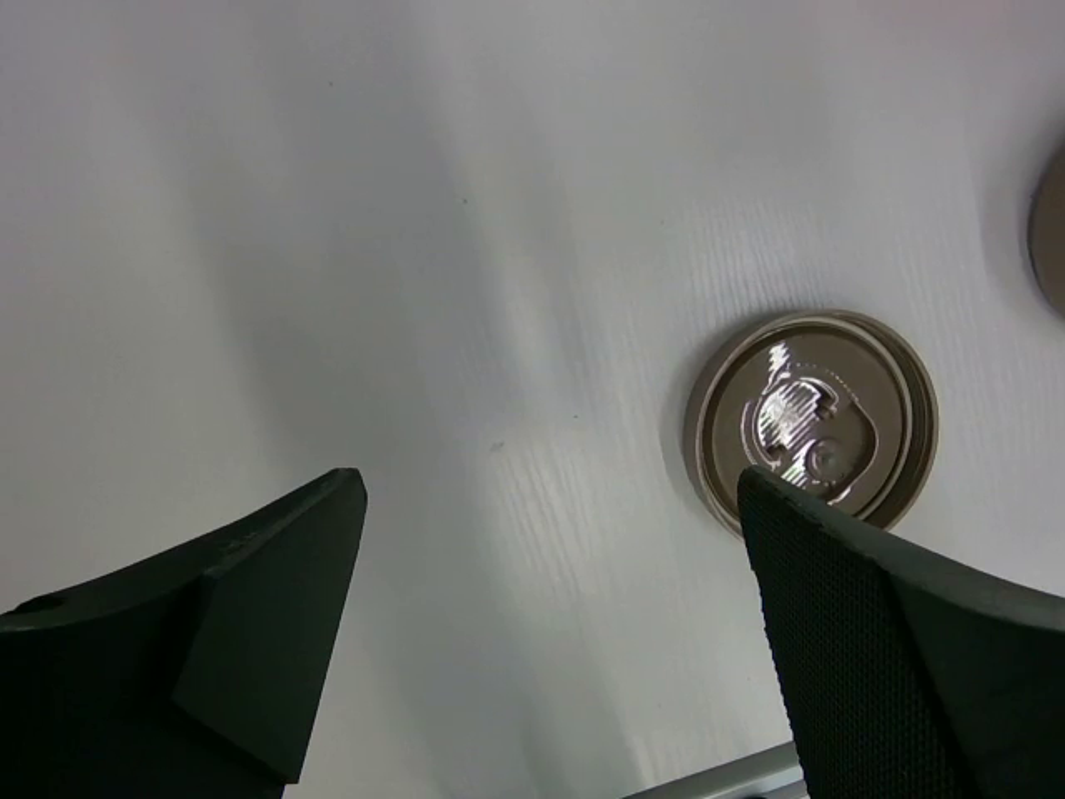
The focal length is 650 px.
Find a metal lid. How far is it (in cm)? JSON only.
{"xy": [819, 398], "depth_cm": 29.9}
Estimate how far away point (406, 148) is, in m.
0.267
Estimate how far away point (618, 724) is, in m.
0.317
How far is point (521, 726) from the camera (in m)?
0.311
